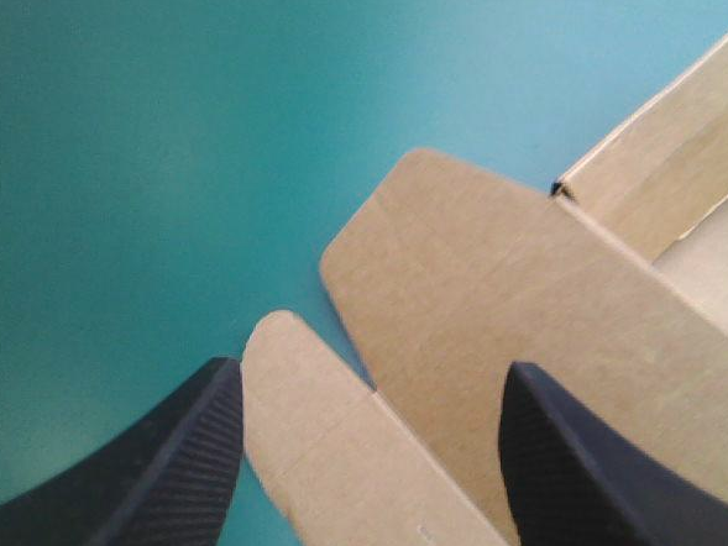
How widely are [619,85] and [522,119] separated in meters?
0.082

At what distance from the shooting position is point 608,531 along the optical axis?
0.076 metres

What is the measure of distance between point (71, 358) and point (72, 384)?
0.020m

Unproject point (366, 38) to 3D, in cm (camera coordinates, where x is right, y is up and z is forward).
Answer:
(0.2, 20.7, 53.1)

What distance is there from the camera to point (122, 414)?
44.1 centimetres

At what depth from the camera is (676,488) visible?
0.079 meters

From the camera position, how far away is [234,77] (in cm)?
53.4

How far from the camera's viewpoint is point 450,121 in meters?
0.495

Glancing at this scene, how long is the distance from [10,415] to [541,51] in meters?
0.496

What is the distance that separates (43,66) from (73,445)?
34.5 cm

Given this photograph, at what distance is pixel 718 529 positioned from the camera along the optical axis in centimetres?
6.9

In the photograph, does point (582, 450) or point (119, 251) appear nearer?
point (582, 450)

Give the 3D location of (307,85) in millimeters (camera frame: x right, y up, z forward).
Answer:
(-49, 163, 523)

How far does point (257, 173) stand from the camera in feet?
1.643

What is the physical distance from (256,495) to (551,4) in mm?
457

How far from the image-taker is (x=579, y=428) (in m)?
0.094

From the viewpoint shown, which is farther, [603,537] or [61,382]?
[61,382]

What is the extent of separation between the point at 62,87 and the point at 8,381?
26.3 centimetres

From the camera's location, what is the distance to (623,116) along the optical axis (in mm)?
476

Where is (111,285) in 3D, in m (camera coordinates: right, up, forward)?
(-0.196, -0.010, 0.479)
